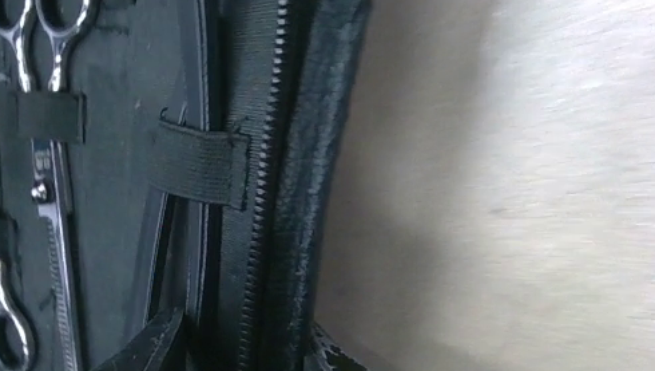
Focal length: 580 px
Range to pixel column 431, row 58? (in cm)

13.0 cm

Estimate the distance from the camera to pixel column 82, row 239. (in cm)

18.1 cm

Would pixel column 145, row 64 be farther from the viewpoint than pixel column 337, row 19? True or false?

true

Is pixel column 278, row 70 in excess of 20 cm from the lens? True or false?

false

